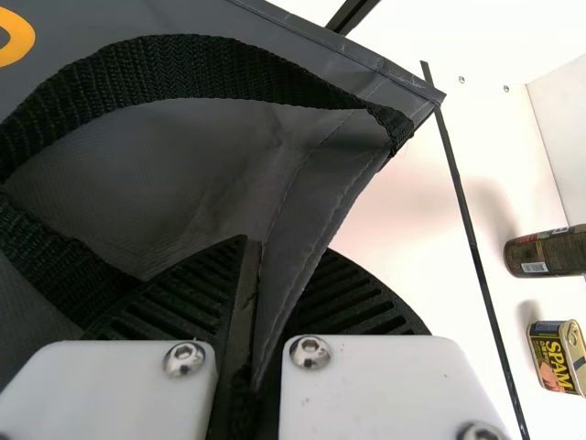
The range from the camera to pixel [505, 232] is 55.6 centimeters.
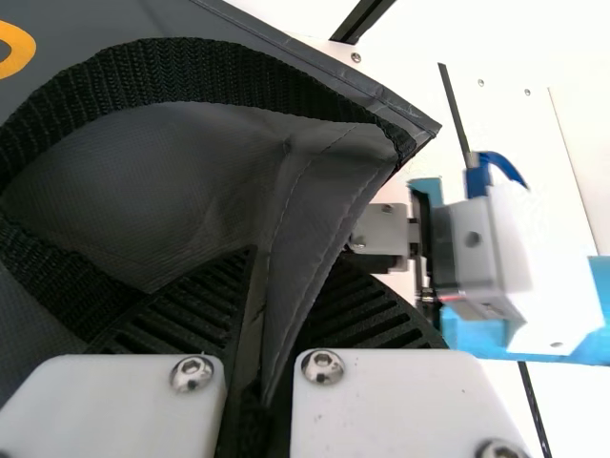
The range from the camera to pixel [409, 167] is 47.0 centimeters.
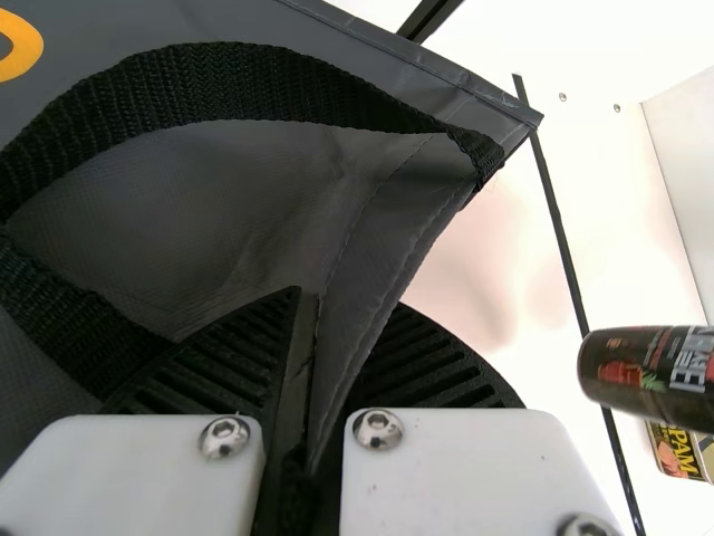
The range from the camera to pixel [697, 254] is 65.4 centimeters.
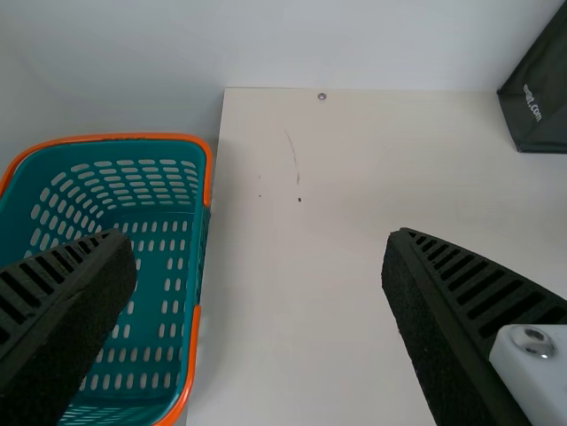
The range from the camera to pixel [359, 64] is 55.9 centimeters.
